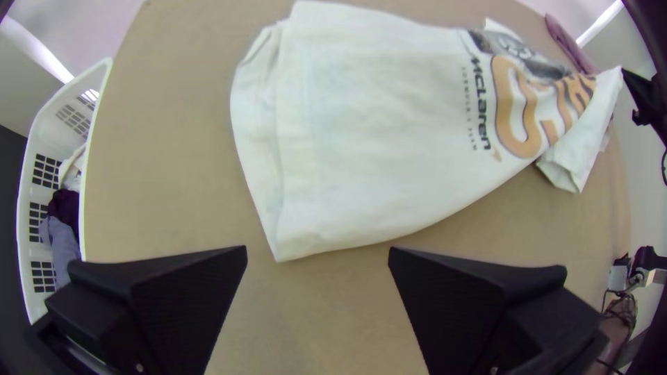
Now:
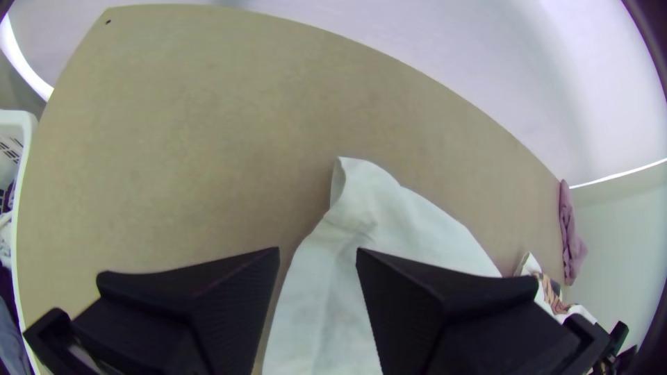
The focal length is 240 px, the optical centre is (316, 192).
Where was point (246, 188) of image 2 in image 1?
[235, 12]
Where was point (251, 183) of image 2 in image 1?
[237, 10]
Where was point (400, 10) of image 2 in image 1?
out of view
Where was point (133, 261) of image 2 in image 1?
[179, 54]
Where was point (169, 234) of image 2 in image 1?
[199, 37]
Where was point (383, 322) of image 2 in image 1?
on the gripper
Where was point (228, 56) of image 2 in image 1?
out of view
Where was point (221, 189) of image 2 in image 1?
[223, 16]
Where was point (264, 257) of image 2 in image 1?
on the gripper
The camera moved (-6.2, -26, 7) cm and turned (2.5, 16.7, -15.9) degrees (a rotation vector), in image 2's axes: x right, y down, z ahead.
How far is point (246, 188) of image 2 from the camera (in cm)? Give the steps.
In image 1: (235, 12)
Lens distortion: too large to triangulate
Depth by eye ~ 15.1 cm
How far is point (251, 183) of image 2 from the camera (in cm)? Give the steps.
In image 1: (237, 10)
Lens distortion: too large to triangulate
Depth by eye ~ 15.2 cm
